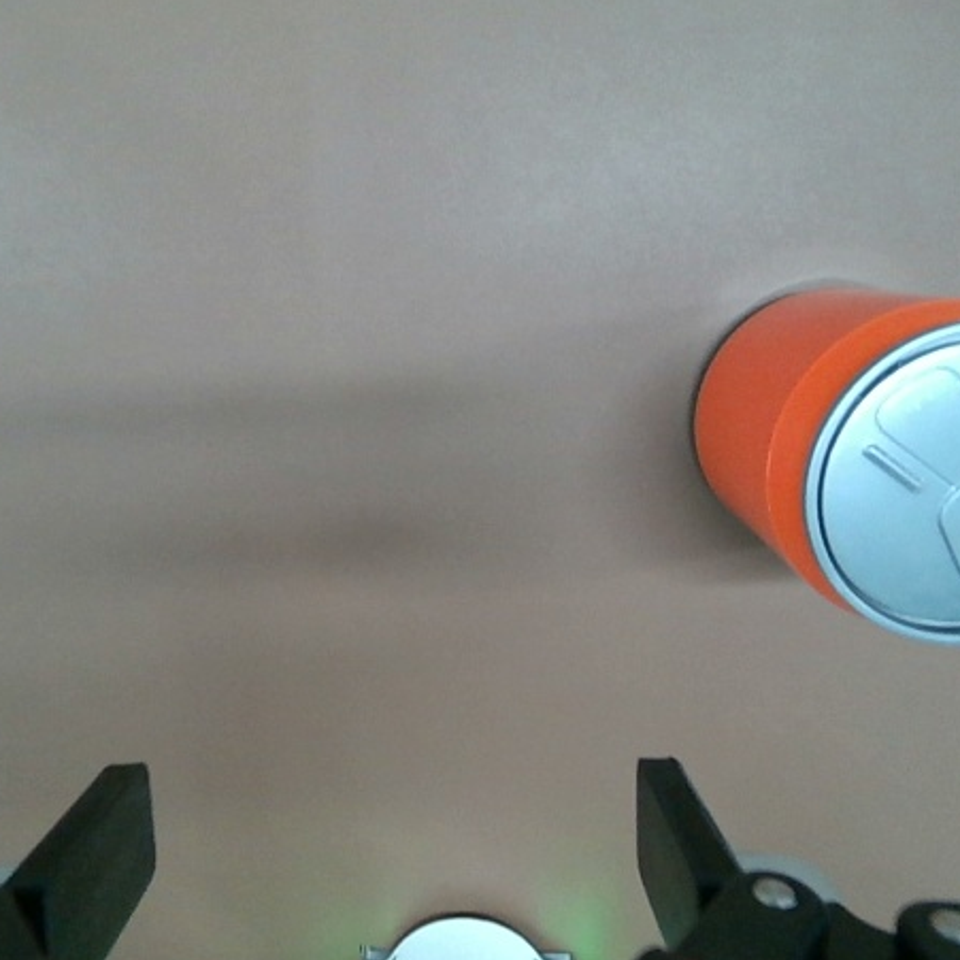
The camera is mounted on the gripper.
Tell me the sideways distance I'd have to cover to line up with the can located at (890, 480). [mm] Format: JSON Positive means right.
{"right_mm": 230}
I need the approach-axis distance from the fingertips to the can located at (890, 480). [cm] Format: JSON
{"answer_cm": 24.2}
